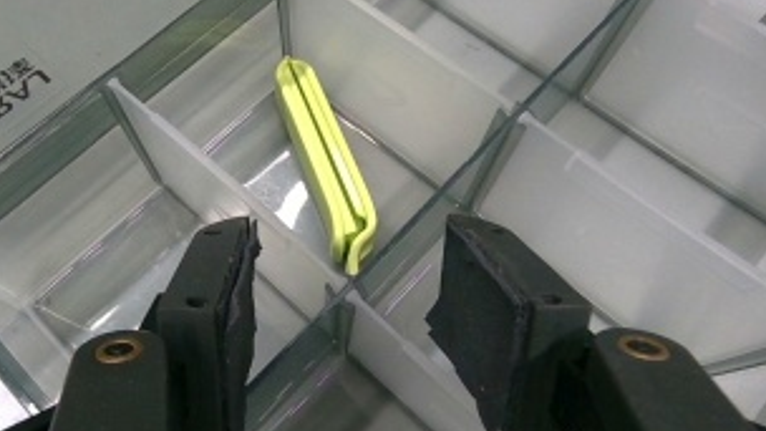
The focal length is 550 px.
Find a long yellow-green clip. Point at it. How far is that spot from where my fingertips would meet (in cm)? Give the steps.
Where the fingertips would meet: at (361, 271), depth ≈ 11.2 cm
Long yellow-green clip: at (333, 177), depth ≈ 13.0 cm
Forward = object depth − fingertip depth = 13.0 − 11.2 = 1.8 cm
Right of the fingertips ≈ -0.5 cm
Down from the fingertips ≈ -2.2 cm
Total distance = √(forward² + right² + down²) = √(1.8² + (-0.5)² + (-2.2)²) = 2.9 cm
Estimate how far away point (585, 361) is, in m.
0.064
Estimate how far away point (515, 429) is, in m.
0.070
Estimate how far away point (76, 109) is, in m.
0.104
